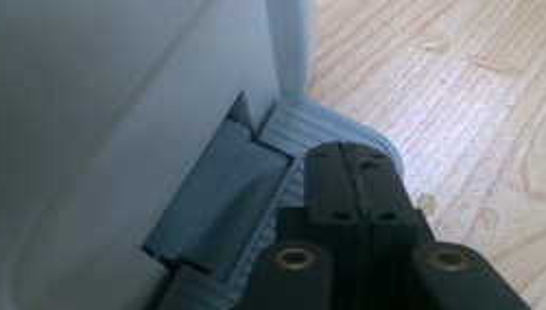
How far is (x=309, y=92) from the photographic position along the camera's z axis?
140 millimetres

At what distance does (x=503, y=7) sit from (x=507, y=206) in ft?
0.221

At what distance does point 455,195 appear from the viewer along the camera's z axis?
0.122 m

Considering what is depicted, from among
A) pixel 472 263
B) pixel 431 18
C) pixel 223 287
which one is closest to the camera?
pixel 472 263

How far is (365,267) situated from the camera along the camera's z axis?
7.7 centimetres

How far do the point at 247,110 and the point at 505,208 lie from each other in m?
0.072

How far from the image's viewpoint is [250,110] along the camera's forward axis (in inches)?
3.92

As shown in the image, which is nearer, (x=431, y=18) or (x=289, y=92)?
(x=289, y=92)

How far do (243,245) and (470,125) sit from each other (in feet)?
0.245

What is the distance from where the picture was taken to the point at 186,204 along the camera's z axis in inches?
3.77

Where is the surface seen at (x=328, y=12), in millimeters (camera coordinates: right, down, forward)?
(18, -46, 152)

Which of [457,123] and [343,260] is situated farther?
[457,123]

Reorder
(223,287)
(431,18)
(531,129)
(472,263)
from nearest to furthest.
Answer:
(472,263)
(223,287)
(531,129)
(431,18)

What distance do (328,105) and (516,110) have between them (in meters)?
0.053

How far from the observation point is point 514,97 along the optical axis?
5.22 inches

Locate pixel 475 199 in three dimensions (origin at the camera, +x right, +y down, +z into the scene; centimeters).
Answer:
(5.3, 1.2, 12.1)

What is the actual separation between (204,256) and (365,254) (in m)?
0.034

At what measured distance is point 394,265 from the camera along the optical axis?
76mm

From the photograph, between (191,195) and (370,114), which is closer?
(191,195)

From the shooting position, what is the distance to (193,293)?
94mm

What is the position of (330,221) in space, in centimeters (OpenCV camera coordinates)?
(0.9, 1.1, 7.6)

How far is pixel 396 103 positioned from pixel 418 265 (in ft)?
0.248

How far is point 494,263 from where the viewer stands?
0.371 feet
